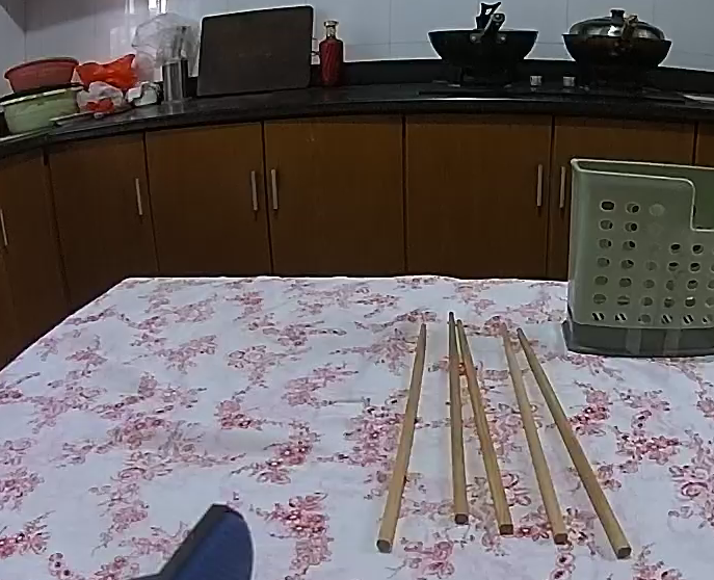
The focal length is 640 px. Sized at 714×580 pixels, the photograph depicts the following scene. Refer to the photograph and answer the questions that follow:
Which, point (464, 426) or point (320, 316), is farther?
point (320, 316)

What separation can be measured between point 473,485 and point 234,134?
1541 millimetres

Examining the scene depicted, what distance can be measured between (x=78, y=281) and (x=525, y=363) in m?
1.861

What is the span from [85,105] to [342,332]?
6.747 ft

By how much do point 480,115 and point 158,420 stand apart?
4.425ft

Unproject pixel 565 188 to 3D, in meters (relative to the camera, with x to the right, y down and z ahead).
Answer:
(0.539, -0.272, 1.600)

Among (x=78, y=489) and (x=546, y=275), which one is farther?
(x=546, y=275)

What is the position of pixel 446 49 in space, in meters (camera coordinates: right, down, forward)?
(0.230, -0.698, 1.752)

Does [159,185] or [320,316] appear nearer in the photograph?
[320,316]

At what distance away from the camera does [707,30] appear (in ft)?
6.055

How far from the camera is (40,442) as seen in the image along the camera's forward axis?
1.341ft

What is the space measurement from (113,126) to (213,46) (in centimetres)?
57.0

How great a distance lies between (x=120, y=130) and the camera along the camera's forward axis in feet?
5.881

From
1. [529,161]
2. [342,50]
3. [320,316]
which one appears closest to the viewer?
[320,316]

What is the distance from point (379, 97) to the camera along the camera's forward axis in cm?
172.5

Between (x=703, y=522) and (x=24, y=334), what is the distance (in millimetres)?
1942

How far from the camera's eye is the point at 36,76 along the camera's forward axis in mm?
2079

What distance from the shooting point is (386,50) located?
2.113 m

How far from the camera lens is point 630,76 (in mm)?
1699

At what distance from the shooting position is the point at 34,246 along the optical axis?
1829mm

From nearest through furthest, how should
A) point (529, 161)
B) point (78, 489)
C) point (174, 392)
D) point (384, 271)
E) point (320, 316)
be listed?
point (78, 489), point (174, 392), point (320, 316), point (529, 161), point (384, 271)

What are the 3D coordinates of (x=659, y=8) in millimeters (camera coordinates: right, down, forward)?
(974, -994, 1864)

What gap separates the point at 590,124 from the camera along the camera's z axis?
152.9 cm
